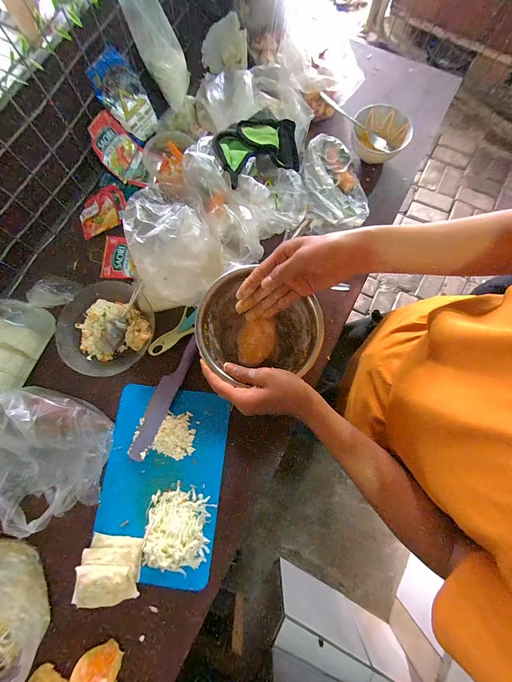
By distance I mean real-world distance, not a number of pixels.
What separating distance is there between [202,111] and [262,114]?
0.158 meters

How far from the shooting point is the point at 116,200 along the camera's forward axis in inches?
21.67

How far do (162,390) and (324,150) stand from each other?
21.30 inches

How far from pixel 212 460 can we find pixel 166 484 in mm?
83

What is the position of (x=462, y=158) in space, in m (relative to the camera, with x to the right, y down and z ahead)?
(1.156, -1.027, 1.557)

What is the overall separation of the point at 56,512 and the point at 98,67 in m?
0.727

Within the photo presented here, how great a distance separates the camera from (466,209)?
4.903 feet

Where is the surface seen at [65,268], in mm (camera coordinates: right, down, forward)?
(-358, -136, 522)

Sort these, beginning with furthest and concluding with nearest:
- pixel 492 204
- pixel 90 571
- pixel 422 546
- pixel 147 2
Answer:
pixel 492 204, pixel 147 2, pixel 90 571, pixel 422 546

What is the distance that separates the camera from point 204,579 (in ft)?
1.361

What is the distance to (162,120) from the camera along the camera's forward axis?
0.579 m

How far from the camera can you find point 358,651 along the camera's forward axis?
2.926 feet

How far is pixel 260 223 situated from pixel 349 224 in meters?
0.177

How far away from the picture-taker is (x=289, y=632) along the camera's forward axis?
857 mm

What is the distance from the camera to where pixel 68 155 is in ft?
1.603

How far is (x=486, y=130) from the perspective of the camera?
147.4cm

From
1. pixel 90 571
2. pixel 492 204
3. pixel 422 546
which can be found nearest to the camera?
pixel 422 546

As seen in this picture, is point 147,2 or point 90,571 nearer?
point 90,571

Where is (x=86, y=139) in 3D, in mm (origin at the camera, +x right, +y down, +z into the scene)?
(-305, -363, 501)

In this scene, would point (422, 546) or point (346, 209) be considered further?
point (346, 209)

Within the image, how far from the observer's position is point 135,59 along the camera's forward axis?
0.508 metres

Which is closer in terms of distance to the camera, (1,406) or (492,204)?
(1,406)

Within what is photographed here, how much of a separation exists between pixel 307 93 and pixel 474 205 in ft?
4.955
